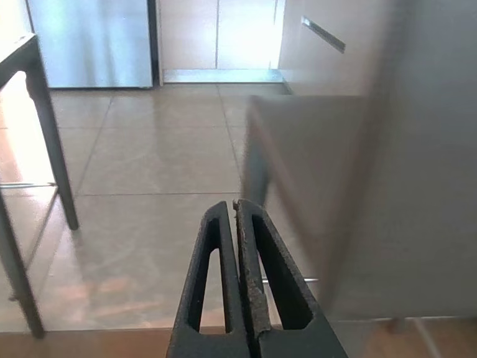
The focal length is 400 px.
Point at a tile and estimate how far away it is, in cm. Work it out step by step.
Position in the image: (148, 160)
Edge pixels: (90, 162), (233, 159)
Span in the image = sqrt((233 - 90)**2 + (162 - 159)**2) = 143 px
Real span ~ 59.9 cm
Depth = focal length * real span / span in the image = 400 * 59.9 / 143 = 167.6 cm
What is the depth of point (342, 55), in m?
1.426
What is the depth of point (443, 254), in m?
0.281
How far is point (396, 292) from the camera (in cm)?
30.2
